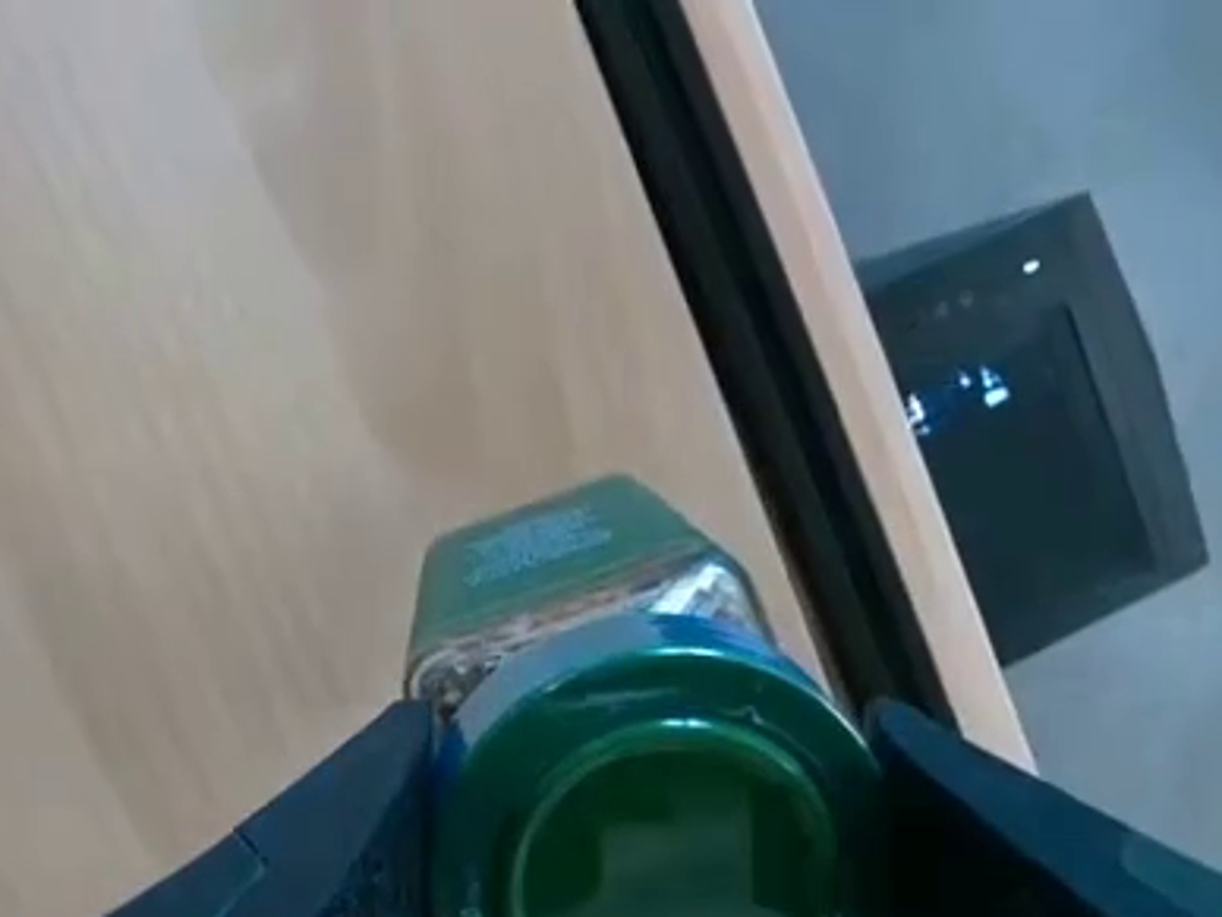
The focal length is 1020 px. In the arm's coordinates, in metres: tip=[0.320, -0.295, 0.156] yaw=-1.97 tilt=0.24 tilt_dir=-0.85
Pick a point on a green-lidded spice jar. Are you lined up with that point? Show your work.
Green-lidded spice jar: at (656, 839)
Where the gripper would land: (652, 746)
Gap right in the image ≈ -0.004 m
Gap up in the image ≈ -0.002 m
Image right, in the arm's axes = (cos(yaw), sin(yaw)) = (cos(-1.97), sin(-1.97)) = (-0.389, -0.921)
Image up, in the arm's axes = (-sin(yaw), cos(yaw)) = (0.921, -0.389)
Move = gap right * image right + gap up * image up = -0.004 * (-0.389, -0.921) + (-0.002) * (0.921, -0.389) = (0.000, 0.004) m
Goal = tip + move = (0.320, -0.295) + (0.000, 0.004) = (0.320, -0.291) m
Length of the move = sqrt(0.000^2 + 0.004^2) = 0.004 m
Lined up (within 0.02 m)? 0.004 < 0.02, so yes
